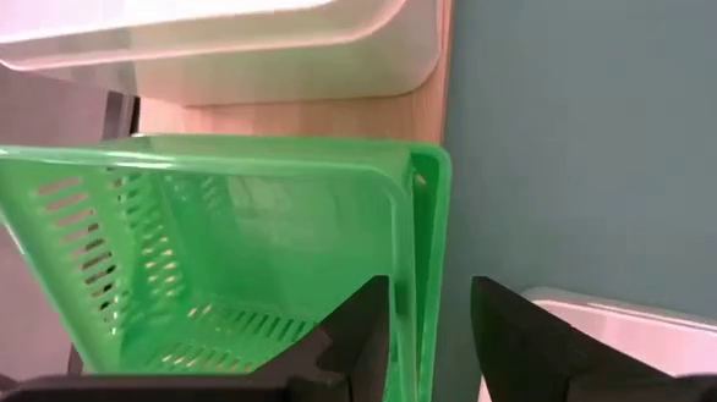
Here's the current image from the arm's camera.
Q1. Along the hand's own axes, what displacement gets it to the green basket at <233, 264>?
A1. 10.4 centimeters to the left, then 4.5 centimeters down, then 11.0 centimeters forward.

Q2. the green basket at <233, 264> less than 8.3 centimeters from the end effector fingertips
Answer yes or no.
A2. No.

